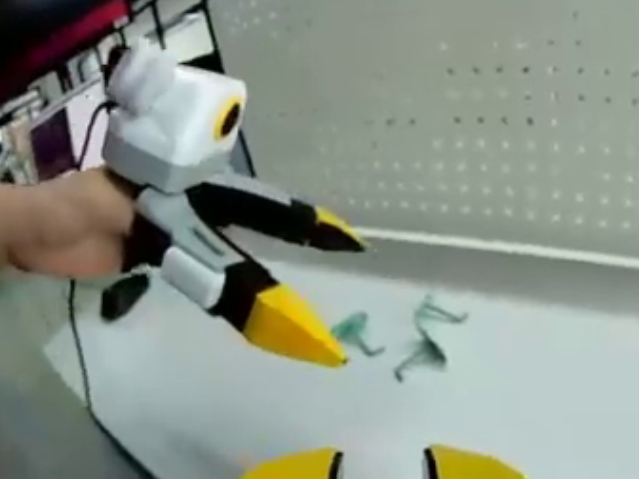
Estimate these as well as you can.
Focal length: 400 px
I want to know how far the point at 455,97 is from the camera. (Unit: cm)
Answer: about 36.9 centimetres
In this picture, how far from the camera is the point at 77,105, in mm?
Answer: about 787 millimetres
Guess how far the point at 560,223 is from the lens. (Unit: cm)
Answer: about 36.7 centimetres
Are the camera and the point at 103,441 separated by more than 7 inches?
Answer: yep
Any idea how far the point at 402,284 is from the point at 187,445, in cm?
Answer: about 27.1 centimetres
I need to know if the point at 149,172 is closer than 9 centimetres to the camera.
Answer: nope
